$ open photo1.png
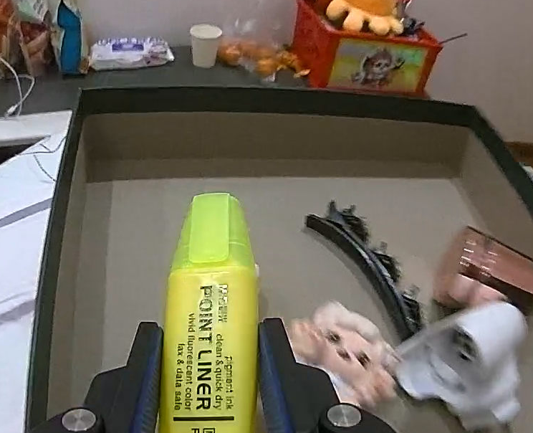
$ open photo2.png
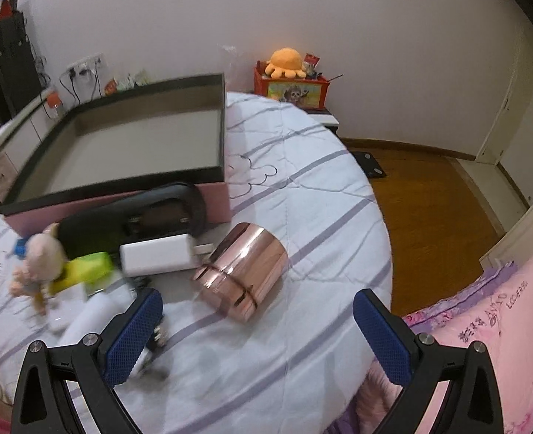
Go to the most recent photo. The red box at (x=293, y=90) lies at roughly 92.5cm from the camera.
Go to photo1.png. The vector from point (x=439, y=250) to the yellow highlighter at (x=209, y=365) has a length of 20.9cm.
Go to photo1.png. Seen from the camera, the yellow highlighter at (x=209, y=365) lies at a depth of 10.8cm.
